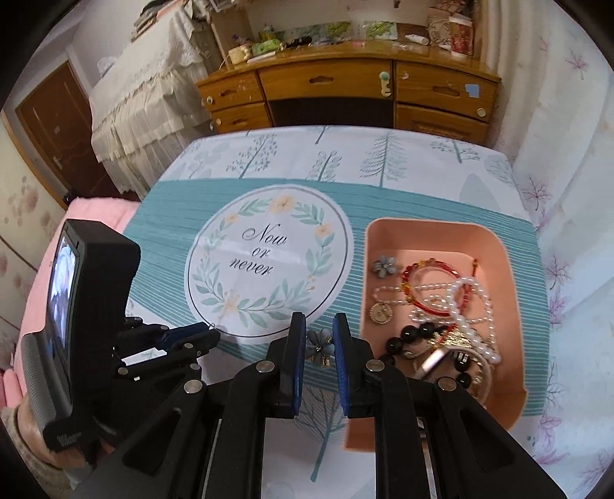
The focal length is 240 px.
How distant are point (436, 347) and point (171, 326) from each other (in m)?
0.32

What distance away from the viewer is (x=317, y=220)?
30.8 cm

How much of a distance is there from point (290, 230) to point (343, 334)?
0.739ft

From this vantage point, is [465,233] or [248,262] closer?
[465,233]

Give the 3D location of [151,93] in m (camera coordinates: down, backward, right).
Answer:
(-1.018, -0.854, -0.979)

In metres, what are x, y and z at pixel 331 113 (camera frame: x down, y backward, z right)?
(-0.666, -0.884, 0.067)

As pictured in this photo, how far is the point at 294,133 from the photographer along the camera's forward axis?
0.44m

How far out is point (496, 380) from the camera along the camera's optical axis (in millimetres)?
158

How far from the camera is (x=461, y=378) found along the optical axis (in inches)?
6.47

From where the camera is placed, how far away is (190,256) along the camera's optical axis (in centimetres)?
32.4

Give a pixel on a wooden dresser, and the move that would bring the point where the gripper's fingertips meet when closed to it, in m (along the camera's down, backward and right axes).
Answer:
[345, 92], offset (-0.739, -0.645, 0.121)

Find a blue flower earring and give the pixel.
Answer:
(319, 347)

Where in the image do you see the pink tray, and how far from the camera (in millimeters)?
(499, 281), 190 millimeters

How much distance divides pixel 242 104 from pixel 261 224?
39.57 inches

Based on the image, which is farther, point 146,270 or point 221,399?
point 146,270

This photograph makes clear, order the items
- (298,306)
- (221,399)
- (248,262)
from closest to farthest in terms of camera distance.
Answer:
(221,399) < (298,306) < (248,262)

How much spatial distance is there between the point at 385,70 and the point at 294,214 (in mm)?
786

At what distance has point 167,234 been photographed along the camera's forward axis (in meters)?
0.36

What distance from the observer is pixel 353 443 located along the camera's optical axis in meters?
0.14

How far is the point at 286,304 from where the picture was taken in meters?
0.26
